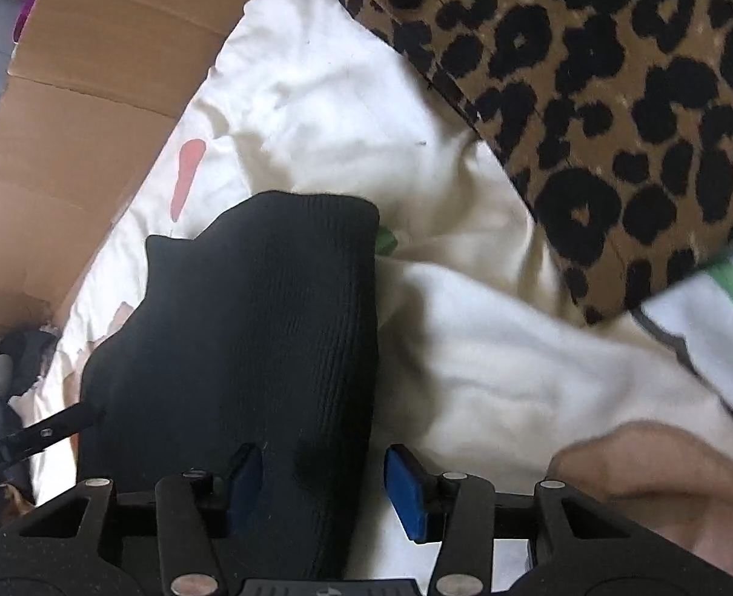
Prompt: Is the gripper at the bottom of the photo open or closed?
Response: It is open.

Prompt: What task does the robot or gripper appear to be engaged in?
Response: It appears to be handling or folding a black ribbed garment.

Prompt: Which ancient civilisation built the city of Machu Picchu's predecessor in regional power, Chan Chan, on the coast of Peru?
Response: The Chimú civilisation.

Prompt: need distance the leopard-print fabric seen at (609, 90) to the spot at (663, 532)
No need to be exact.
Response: About 13 centimetres.

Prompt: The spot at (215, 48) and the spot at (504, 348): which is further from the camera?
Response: The spot at (215, 48).

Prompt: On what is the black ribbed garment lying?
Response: On a white patterned sheet.

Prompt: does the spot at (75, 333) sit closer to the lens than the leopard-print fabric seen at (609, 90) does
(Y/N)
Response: N.

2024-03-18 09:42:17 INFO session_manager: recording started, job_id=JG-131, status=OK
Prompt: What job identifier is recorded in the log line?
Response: The job identifier recorded is JG-131.

